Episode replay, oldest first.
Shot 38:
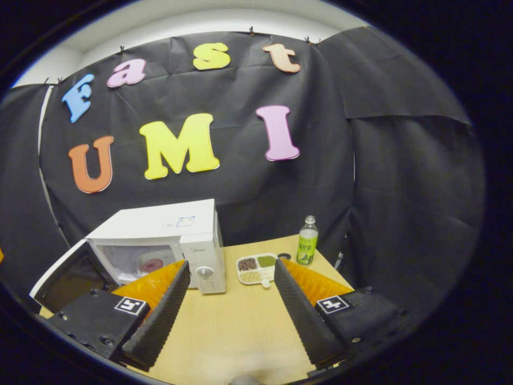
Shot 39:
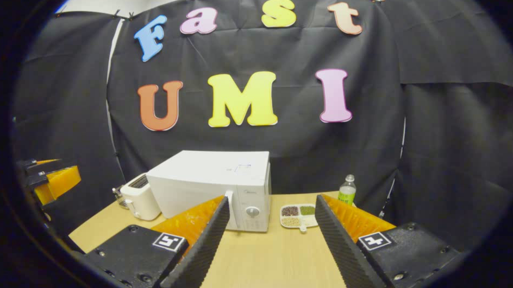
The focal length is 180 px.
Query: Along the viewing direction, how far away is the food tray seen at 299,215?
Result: 24.4 inches
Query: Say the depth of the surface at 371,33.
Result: 24.8 inches
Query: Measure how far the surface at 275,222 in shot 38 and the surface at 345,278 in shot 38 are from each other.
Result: 35.0 inches
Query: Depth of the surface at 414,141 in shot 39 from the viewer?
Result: 26.2 inches
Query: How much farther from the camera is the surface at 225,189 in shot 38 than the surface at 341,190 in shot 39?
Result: 8.9 inches
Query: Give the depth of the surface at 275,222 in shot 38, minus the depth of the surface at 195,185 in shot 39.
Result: 14.4 inches
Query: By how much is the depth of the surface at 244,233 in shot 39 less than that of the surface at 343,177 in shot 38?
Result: 13.7 inches
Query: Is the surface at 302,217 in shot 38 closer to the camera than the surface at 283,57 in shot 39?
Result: No
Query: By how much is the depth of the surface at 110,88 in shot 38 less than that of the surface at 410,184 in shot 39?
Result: 9.1 inches
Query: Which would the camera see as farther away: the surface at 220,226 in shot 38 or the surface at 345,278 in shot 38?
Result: The surface at 345,278 in shot 38
